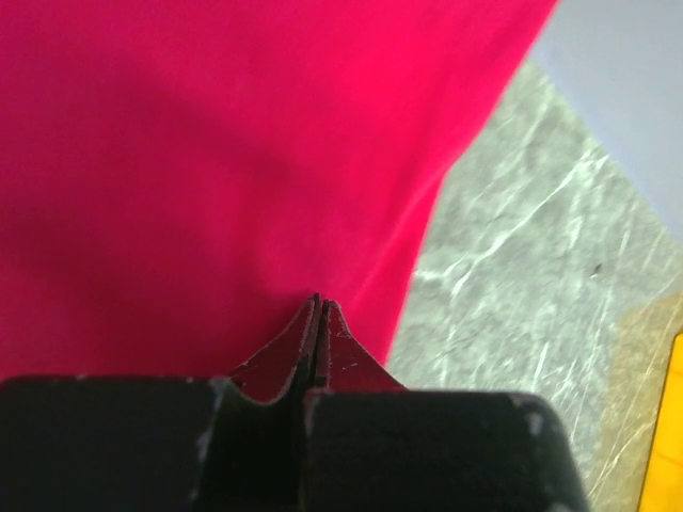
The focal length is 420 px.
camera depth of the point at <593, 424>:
449 millimeters
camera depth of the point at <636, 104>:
288 millimeters
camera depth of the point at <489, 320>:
297 millimeters
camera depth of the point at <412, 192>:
198 millimeters
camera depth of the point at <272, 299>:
174 millimeters
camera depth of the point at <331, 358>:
91 millimeters
